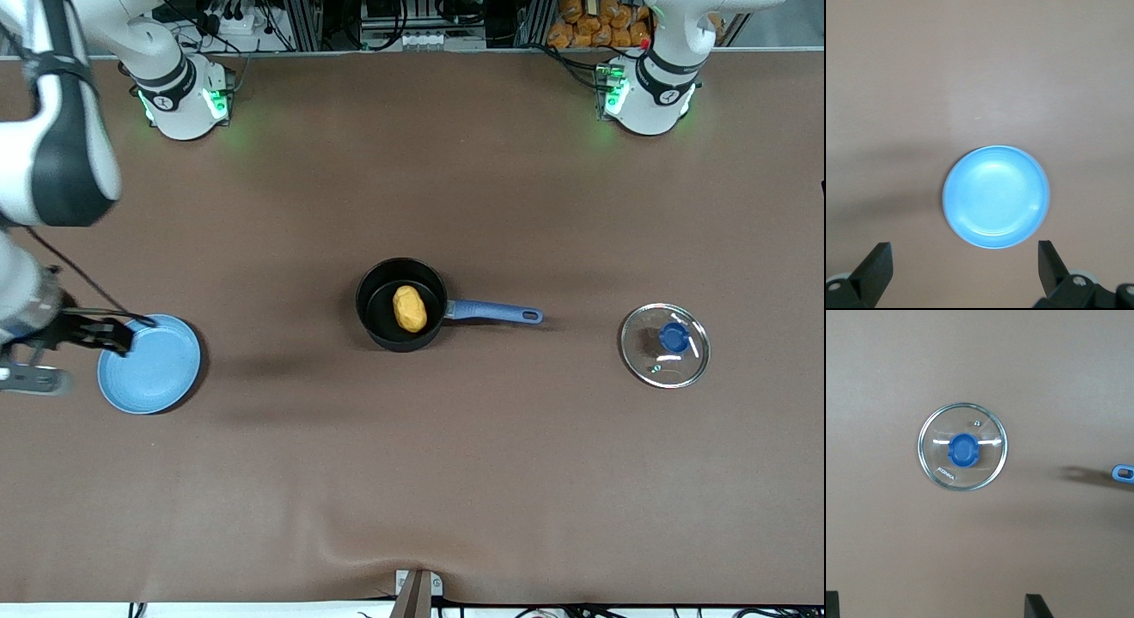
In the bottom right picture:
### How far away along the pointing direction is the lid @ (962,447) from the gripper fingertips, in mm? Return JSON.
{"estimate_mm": 409}

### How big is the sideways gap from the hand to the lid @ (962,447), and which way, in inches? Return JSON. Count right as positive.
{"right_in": 1.1}

